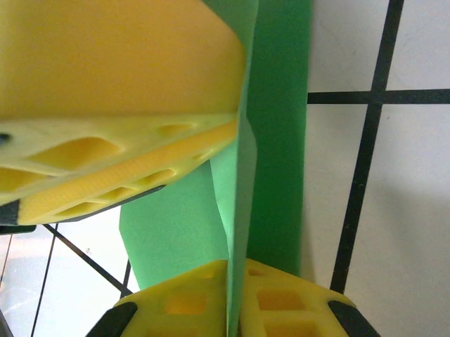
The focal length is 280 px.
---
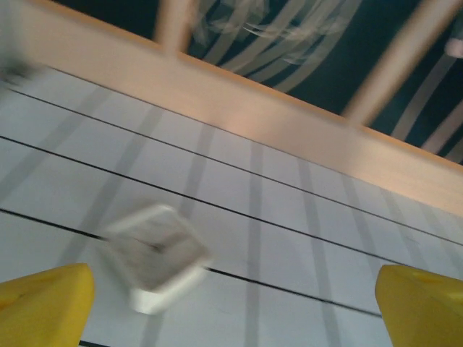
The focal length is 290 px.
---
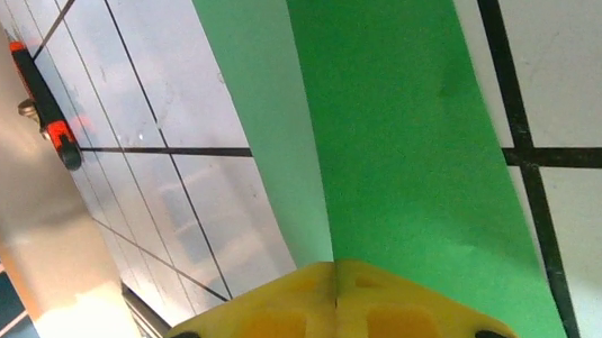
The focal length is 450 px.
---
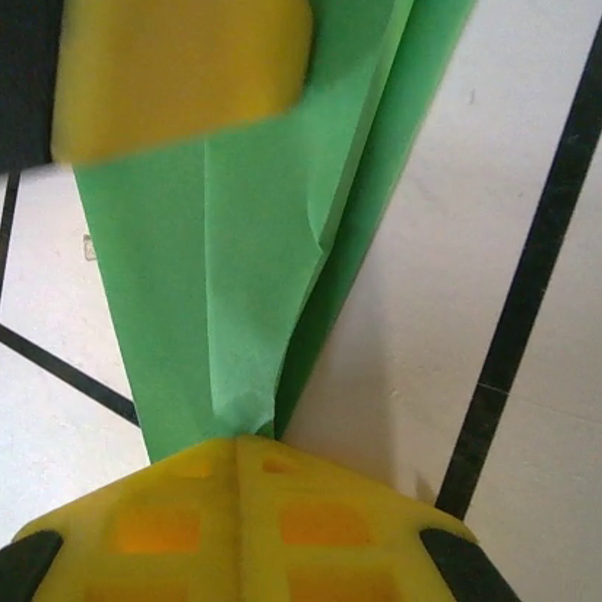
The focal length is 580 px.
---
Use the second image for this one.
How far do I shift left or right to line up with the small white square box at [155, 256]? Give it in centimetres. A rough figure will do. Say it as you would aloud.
Left by eight centimetres

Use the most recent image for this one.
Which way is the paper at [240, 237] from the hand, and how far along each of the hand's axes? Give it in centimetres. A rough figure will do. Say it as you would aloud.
Right by zero centimetres, up by three centimetres, forward by one centimetre

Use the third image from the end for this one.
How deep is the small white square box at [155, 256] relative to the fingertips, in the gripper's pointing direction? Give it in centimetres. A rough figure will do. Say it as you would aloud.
Fifteen centimetres

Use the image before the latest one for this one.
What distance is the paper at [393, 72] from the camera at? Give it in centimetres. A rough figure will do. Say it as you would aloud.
Nine centimetres

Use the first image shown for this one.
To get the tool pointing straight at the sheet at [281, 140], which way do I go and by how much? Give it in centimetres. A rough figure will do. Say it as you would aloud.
Right by two centimetres, up by four centimetres

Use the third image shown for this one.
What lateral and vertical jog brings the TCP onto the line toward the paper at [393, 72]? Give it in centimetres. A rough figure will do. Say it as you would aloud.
Right by one centimetre, up by four centimetres

